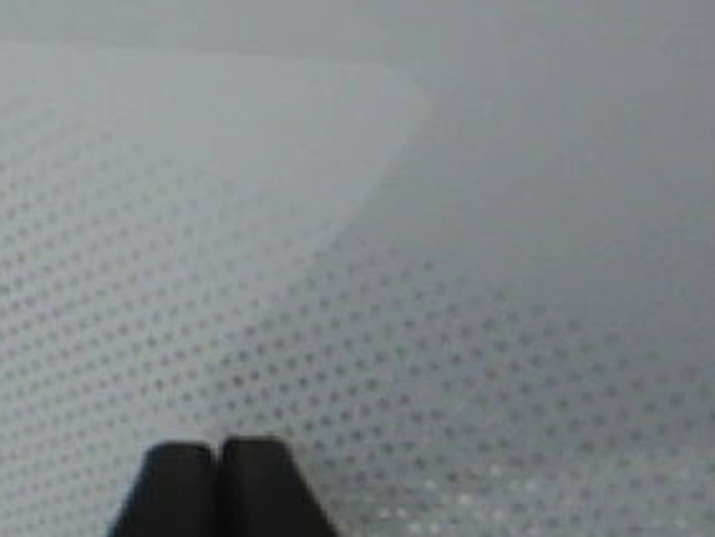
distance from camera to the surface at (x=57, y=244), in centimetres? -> 12.4 centimetres
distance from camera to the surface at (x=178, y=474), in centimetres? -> 10.8 centimetres
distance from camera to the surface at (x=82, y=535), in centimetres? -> 13.9 centimetres
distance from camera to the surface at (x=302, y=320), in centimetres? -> 11.7 centimetres
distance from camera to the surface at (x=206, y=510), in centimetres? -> 10.2 centimetres
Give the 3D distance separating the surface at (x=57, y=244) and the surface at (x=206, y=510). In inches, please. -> 1.4 inches
